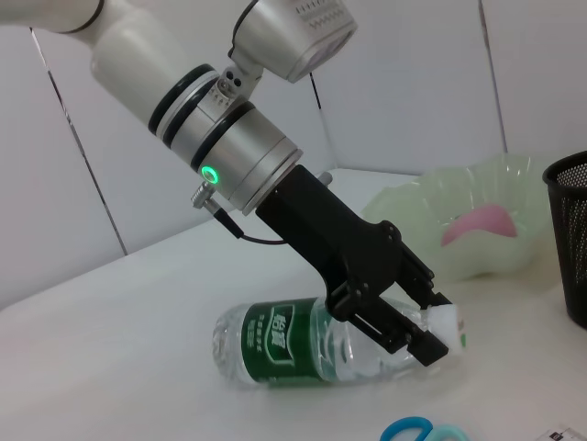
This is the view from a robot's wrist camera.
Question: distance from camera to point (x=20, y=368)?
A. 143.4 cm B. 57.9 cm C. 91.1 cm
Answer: B

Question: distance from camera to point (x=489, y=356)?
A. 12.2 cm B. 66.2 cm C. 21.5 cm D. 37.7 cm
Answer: D

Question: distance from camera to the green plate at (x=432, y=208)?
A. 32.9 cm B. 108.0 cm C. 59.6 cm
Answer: C

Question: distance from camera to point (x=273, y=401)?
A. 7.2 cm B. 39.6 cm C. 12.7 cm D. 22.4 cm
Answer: B

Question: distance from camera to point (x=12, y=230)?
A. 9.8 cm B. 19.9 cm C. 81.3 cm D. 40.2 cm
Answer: C

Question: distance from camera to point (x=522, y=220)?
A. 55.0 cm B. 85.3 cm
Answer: A

